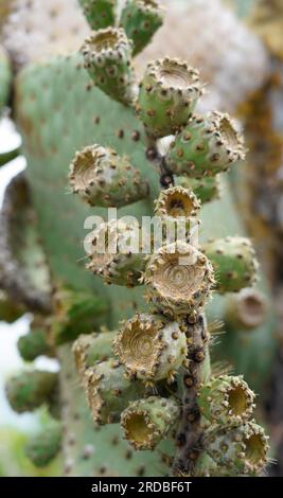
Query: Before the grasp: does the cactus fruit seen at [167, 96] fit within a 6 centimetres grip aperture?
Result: yes
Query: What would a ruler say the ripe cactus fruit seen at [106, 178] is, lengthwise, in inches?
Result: ~1.8 inches
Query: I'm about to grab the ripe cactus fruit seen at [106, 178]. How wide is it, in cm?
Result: ~3.2 centimetres
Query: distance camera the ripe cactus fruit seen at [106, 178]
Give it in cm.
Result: ~77.0 centimetres
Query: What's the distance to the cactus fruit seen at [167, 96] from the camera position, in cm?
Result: ~75.5 centimetres
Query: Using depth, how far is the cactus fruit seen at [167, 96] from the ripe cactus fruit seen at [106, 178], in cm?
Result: ~5.8 centimetres
